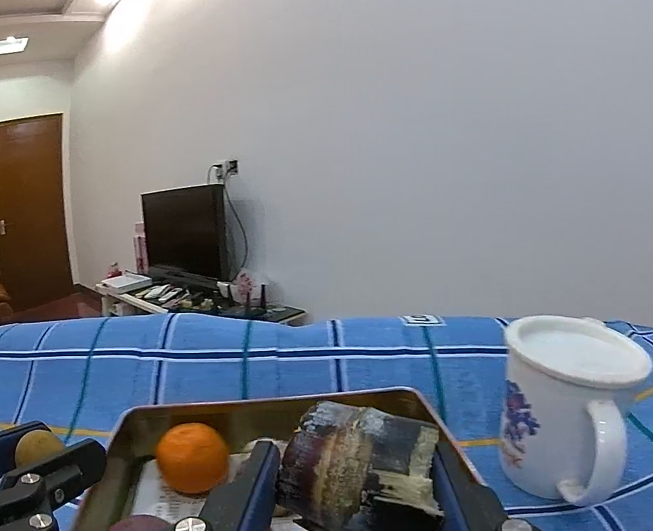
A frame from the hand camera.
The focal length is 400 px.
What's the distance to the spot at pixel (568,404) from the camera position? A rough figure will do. 0.18 meters
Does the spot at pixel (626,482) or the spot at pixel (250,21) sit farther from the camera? the spot at pixel (250,21)
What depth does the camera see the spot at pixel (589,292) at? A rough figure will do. 0.93 meters
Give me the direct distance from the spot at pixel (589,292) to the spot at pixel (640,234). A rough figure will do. 0.23 meters
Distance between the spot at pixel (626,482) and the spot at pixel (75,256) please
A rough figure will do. 4.66 meters
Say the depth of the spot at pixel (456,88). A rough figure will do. 1.11 meters
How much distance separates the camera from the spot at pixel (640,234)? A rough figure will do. 0.82 meters
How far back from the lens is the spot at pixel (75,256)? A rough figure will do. 3.78 meters
